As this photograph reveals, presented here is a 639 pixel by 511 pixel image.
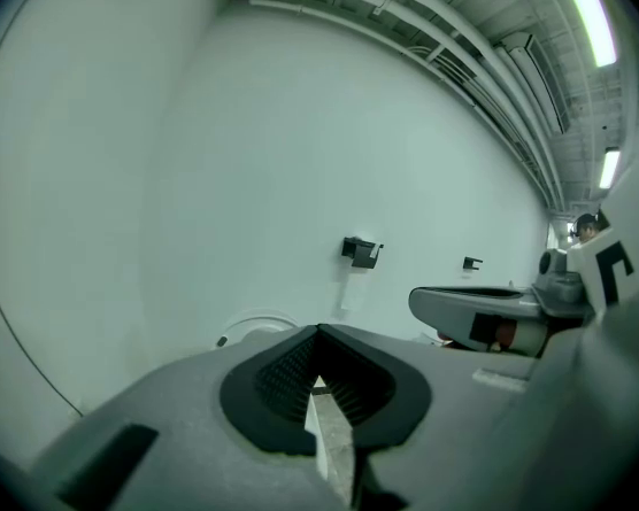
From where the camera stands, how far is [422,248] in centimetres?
103.0

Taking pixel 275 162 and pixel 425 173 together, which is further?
pixel 425 173

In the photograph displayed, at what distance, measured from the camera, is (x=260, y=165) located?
27.13 inches

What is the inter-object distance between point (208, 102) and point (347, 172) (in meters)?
0.772

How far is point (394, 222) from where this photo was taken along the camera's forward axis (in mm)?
934

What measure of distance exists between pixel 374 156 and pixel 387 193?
213 mm

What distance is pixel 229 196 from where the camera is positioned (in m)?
0.680

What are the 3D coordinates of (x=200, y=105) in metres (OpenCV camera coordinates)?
(-0.555, -0.708, 0.541)

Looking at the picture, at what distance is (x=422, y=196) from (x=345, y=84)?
0.801 meters

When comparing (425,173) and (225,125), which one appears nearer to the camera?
(225,125)

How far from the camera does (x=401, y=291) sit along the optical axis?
104.1 centimetres

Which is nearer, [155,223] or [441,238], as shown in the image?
[155,223]

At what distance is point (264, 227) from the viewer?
751 mm

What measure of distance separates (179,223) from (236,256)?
1.004ft

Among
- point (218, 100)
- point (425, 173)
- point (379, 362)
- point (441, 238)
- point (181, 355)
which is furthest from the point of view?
point (441, 238)

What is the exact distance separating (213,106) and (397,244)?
3.956 feet

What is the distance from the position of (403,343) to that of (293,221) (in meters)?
0.744

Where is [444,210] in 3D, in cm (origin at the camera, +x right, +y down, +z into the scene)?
(86.1, -29.6, 103.6)

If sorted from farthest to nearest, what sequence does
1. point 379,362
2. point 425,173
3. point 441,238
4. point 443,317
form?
point 441,238 > point 425,173 > point 443,317 > point 379,362

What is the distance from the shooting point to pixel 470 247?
3.948 feet

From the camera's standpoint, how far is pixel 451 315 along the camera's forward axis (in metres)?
0.109

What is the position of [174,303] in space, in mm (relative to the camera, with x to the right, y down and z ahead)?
(-715, 252, 689)

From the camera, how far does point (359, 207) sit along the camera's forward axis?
0.856 meters
